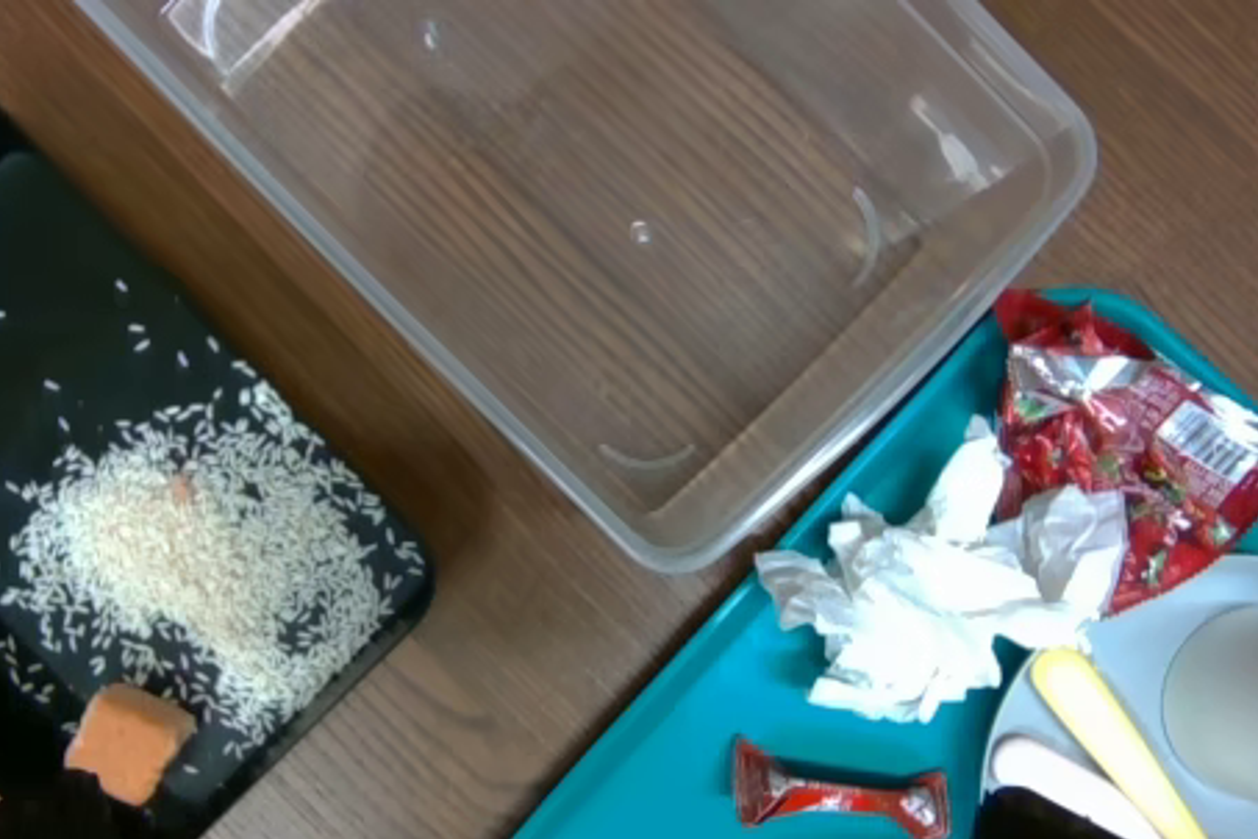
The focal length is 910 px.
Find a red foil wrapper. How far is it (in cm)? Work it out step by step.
Position in the image: (773, 793)
Edge pixels: (734, 782), (947, 802)
Size in the image = sqrt((947 - 734)^2 + (802 - 782)^2) = 214 px
Physical size: about 8.4 cm
Depth = focal length * physical size / size in the image = 910 * 8.4 / 214 = 35.7 cm
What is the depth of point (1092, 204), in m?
0.35
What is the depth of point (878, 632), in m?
0.31
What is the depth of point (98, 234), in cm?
36.7
